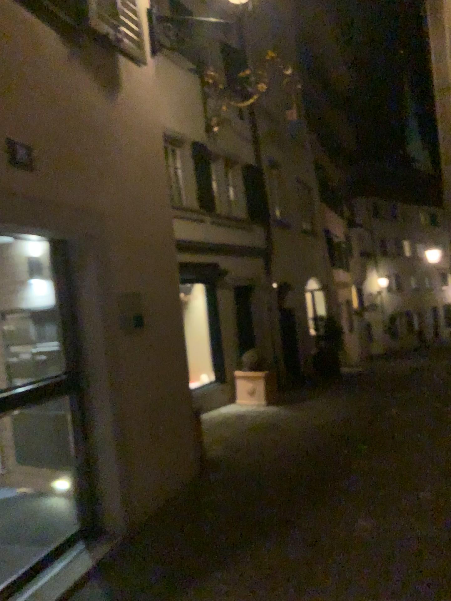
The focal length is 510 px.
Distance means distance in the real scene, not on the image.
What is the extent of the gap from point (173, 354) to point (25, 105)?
90.8 inches

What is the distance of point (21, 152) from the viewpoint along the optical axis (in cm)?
281

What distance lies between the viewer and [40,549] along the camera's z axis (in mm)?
3441

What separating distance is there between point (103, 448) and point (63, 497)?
1.31 meters

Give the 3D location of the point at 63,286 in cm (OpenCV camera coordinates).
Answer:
(-117, -5, 370)

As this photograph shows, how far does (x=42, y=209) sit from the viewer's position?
2.94m

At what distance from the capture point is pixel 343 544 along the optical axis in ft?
10.7

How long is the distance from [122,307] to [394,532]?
2.43 meters

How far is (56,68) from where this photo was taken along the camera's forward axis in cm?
321

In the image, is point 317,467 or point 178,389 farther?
point 317,467

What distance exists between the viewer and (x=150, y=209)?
4.36 meters

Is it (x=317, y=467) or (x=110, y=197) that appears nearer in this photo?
(x=110, y=197)

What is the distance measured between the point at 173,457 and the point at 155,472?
0.35 meters

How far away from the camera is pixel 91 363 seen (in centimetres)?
356

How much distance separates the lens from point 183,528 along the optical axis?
3650mm

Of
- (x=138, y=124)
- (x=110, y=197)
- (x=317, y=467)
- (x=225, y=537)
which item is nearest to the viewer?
(x=225, y=537)

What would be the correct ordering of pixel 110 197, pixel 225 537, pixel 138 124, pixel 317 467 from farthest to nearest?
pixel 317 467 > pixel 138 124 > pixel 110 197 > pixel 225 537

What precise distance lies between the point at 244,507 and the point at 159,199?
270cm

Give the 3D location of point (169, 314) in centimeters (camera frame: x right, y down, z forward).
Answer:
(-48, 18, 444)

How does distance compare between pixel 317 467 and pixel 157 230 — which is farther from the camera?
pixel 317 467

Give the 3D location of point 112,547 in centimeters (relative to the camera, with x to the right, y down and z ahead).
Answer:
(-74, 168, 337)

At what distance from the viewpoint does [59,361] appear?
3.65 m

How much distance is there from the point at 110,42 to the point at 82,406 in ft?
9.06
